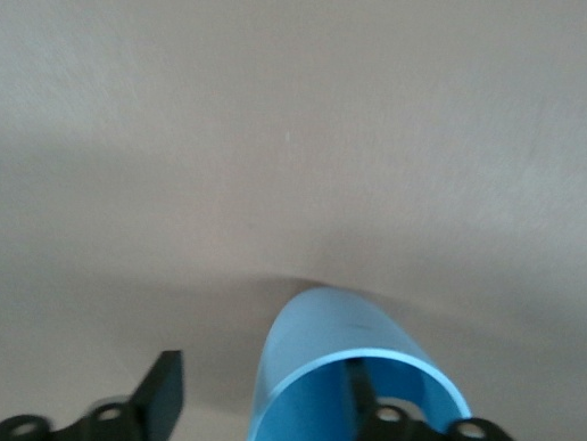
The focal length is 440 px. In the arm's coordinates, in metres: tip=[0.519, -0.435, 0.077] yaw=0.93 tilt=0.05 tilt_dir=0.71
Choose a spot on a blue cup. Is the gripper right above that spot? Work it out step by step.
Blue cup: pixel (300, 426)
Going straight down, the gripper lands at: (260, 390)
Error right in the image: about 0.017 m
Error up in the image: about -0.026 m
Image right, in the arm's axes = (cos(yaw), sin(yaw)) = (cos(0.93), sin(0.93)) = (0.598, 0.802)
Image up, in the arm's axes = (-sin(yaw), cos(yaw)) = (-0.802, 0.598)
Move = error right * image right + error up * image up = 0.017 * (0.598, 0.802) + (-0.026) * (-0.802, 0.598) = (0.031, -0.002) m
Goal = tip + move = (0.519, -0.435) + (0.031, -0.002) = (0.550, -0.437) m
Length of the move = sqrt(0.031^2 + (-0.002)^2) = 0.031 m
Lined up (within 0.02 m)? 0.031 >= 0.02, so no
